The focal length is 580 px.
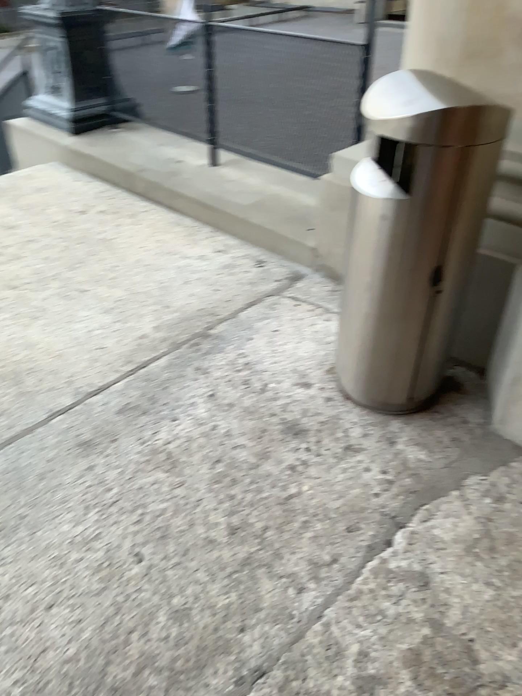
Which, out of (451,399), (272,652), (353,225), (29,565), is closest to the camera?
(272,652)

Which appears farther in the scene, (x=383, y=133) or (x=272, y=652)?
(x=383, y=133)

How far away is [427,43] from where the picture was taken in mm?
2193

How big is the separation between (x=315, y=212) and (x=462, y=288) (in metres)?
1.26

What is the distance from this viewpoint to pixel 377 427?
1998mm

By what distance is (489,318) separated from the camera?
2072mm

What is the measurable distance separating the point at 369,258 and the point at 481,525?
0.84 metres

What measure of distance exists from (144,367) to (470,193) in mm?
1346

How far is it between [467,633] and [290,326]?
139cm

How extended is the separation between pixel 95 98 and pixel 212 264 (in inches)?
82.1

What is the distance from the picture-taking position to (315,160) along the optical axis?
3.13 meters

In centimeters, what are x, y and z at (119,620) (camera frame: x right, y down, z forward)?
(-35, 70, 144)

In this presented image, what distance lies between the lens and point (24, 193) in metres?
3.81

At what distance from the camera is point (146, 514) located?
5.57 feet

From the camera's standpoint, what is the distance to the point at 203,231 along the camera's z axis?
3.28 meters

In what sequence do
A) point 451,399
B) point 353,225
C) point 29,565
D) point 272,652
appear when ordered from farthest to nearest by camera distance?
point 451,399, point 353,225, point 29,565, point 272,652

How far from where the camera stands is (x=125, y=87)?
4098mm

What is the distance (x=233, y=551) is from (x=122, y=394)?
79 cm

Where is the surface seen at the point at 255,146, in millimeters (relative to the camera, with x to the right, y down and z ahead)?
(-25, -1144, 3404)

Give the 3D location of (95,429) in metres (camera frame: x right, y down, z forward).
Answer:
(-0.57, 0.31, 1.98)

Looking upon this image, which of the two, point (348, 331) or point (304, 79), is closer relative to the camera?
point (348, 331)

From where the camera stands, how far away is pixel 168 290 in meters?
2.74

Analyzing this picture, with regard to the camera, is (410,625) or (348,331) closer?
(410,625)
